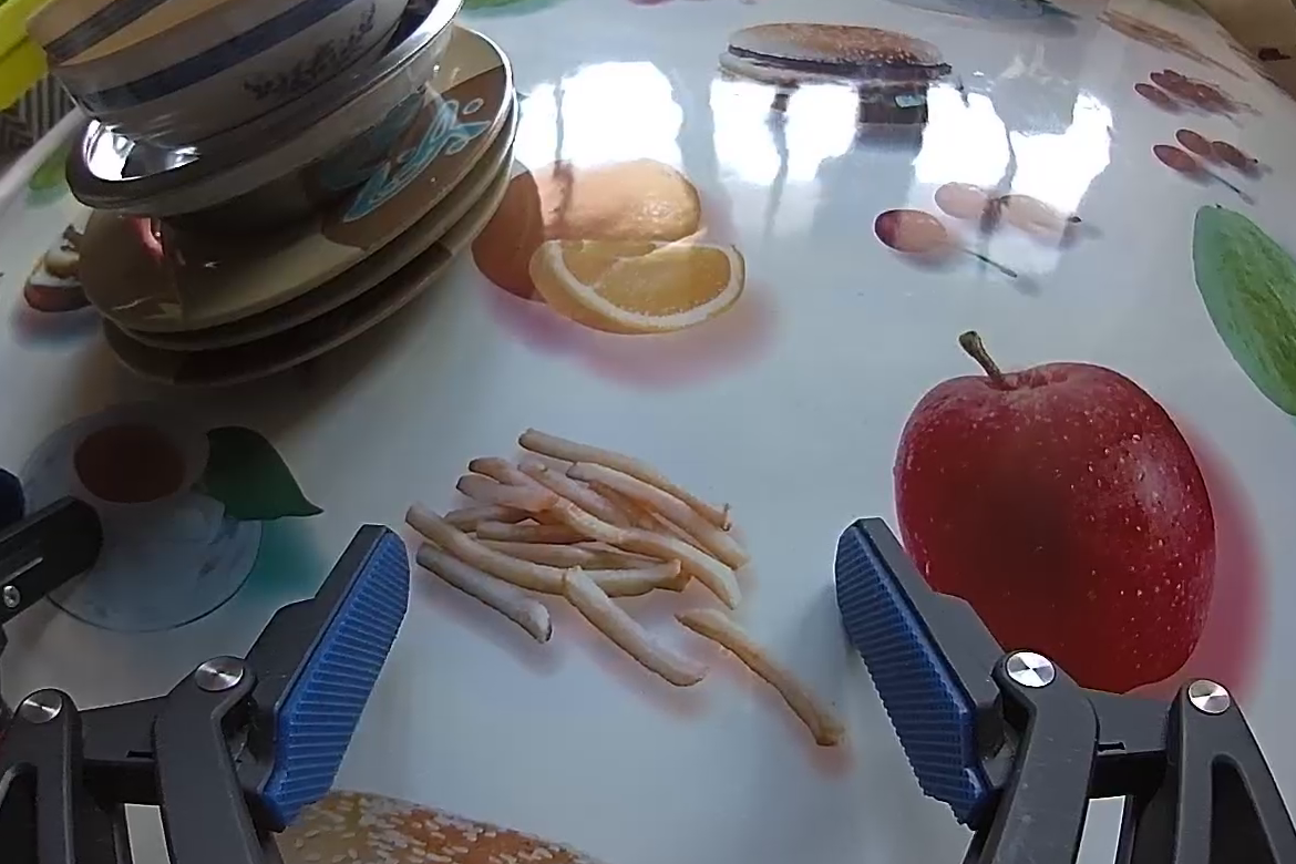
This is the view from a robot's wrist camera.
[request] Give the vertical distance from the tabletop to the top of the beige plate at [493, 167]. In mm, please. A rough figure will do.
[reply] Its top is 25 millimetres up.
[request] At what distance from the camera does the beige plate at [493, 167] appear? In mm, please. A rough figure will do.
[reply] It's 173 millimetres away.
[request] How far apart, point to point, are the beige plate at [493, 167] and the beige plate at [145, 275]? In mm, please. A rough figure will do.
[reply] 102 millimetres
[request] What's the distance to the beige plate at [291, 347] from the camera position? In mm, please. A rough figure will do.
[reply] Roughly 150 millimetres from the viewpoint.
